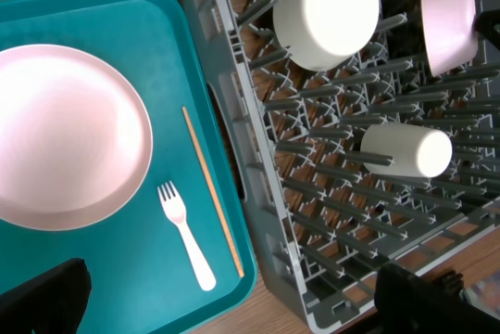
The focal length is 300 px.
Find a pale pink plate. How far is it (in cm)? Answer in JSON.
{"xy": [48, 130], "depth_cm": 31.2}
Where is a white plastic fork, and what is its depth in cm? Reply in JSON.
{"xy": [171, 200], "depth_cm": 36.3}
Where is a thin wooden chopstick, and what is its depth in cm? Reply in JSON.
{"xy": [188, 120], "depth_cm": 36.1}
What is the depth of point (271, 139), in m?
0.390
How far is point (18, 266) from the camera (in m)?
0.323
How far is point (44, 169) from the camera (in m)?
0.315
